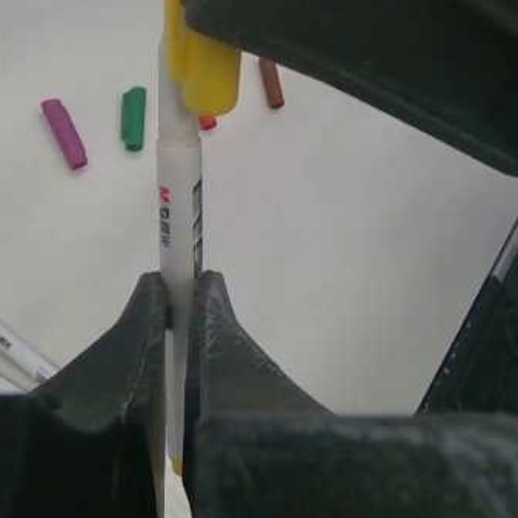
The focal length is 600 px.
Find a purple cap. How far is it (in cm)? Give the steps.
Location: (65, 132)
Edges: (49, 99), (81, 167)
Apparent span = √((81 − 49)² + (167 − 99)²) = 75 px
Real span ≈ 4.4 cm
Distance = focal length × real span / apparent span = 600 × 4.4 / 75 = 35.2 cm
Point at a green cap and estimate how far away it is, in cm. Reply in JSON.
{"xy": [132, 117], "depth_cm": 36.3}
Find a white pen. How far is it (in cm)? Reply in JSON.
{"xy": [180, 195], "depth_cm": 12.9}
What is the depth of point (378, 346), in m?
0.392
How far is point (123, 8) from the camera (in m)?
0.407
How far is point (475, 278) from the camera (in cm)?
46.9
